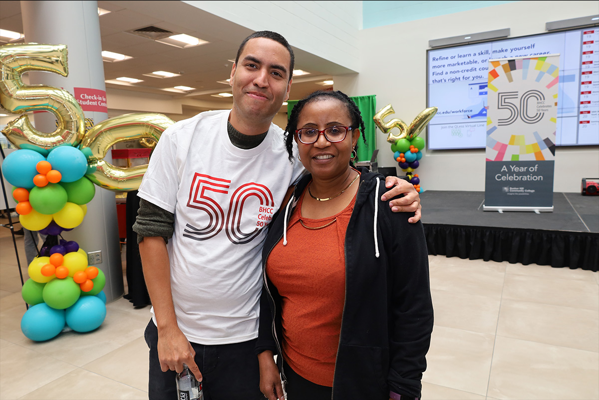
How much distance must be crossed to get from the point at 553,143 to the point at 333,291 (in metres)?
4.83

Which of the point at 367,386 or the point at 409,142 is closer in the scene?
the point at 367,386

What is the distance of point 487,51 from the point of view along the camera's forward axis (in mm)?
7438

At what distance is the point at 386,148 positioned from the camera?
8.67m

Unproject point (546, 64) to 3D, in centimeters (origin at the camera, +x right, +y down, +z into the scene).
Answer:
(302, -166, 479)

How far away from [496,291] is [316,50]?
17.8ft

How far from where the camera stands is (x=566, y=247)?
385 centimetres

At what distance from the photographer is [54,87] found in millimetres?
2809

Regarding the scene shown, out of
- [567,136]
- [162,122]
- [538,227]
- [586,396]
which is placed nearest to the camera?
[586,396]

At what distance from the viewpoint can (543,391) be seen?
197 centimetres

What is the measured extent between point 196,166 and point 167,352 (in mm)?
519

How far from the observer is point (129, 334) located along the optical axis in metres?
2.78

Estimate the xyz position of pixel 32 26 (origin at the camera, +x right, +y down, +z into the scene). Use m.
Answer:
(-2.10, -1.37, 3.09)

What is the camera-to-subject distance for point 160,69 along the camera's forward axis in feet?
28.4

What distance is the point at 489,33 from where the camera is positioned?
733 cm

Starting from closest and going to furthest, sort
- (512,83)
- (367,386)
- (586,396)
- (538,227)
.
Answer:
(367,386) → (586,396) → (538,227) → (512,83)

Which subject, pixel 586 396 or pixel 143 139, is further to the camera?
pixel 143 139

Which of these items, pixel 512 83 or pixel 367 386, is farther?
pixel 512 83

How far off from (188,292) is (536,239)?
393cm

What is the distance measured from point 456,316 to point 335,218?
7.46ft

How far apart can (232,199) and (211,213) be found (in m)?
0.07

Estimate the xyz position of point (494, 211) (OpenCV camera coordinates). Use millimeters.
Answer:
(2512, 154, 5059)

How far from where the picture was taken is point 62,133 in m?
2.60
